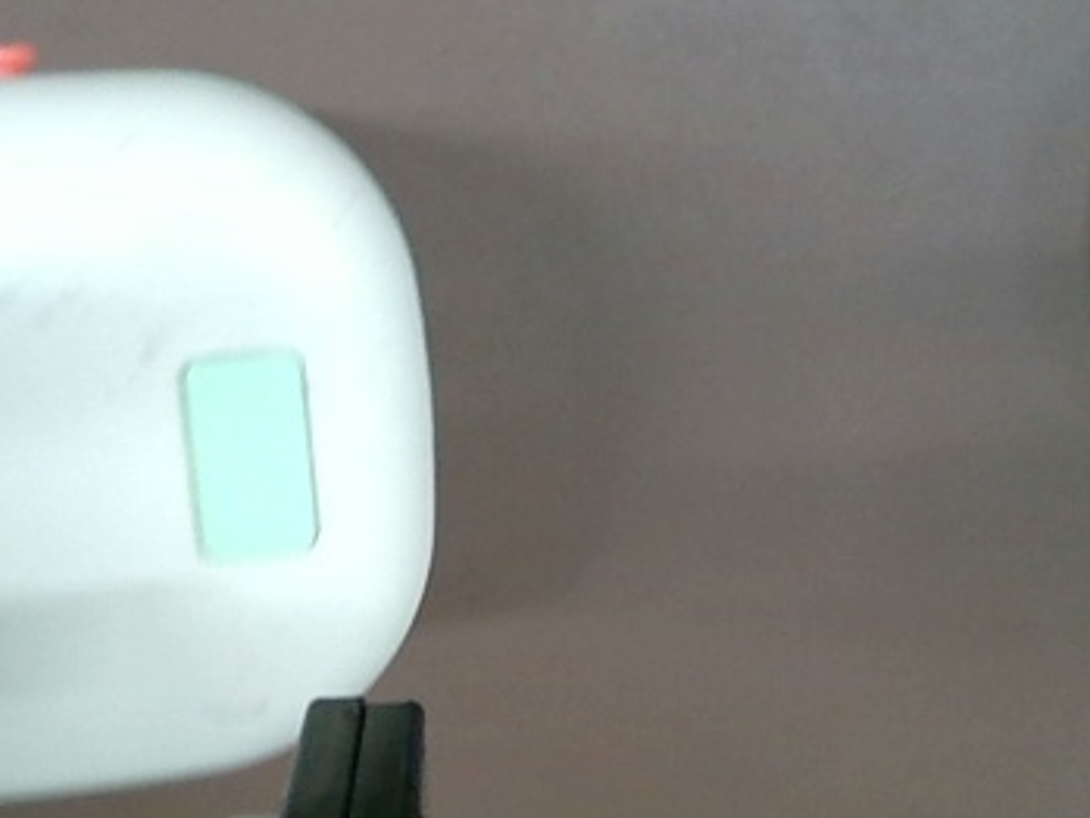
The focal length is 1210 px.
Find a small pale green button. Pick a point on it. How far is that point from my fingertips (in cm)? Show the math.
Where the fingertips would meet: pixel (375, 734), depth ~ 15.5 cm
Small pale green button: pixel (238, 398), depth ~ 25.0 cm
Forward = object depth - fingertip depth = 25.0 - 15.5 = 9.5 cm
Right of the fingertips ~ -3.4 cm
Down from the fingertips ~ -3.7 cm
Total distance = sqrt(forward**2 + right**2 + down**2) = sqrt(9.5**2 + (-3.4)**2 + (-3.7)**2) = 10.7 cm
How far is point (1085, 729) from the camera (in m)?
0.485
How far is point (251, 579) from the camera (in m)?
0.257
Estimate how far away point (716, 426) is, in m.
0.452
